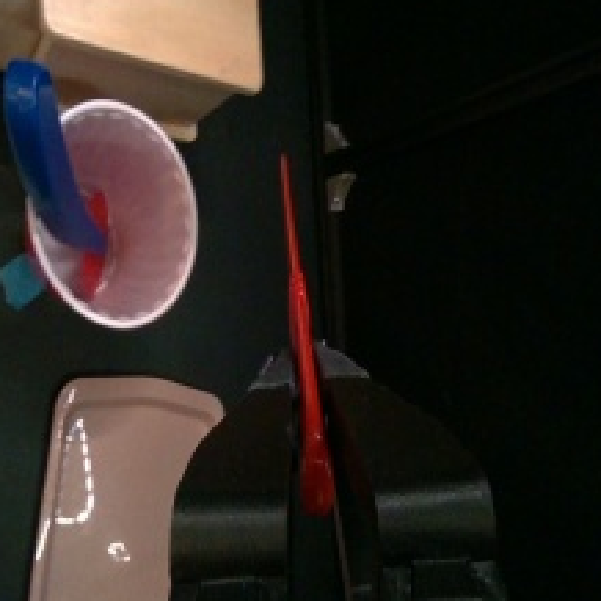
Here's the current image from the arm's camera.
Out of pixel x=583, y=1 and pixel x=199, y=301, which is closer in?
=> Pixel x=583, y=1 is closest.
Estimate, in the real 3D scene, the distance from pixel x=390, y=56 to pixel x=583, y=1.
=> I get 15.6 cm.
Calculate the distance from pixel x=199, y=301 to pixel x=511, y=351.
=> About 26.5 cm, straight-line.
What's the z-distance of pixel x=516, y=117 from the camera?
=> 33.3 cm.
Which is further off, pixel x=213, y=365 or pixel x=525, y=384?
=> That would be pixel x=213, y=365.
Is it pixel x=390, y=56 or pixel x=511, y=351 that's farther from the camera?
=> It would be pixel x=390, y=56.
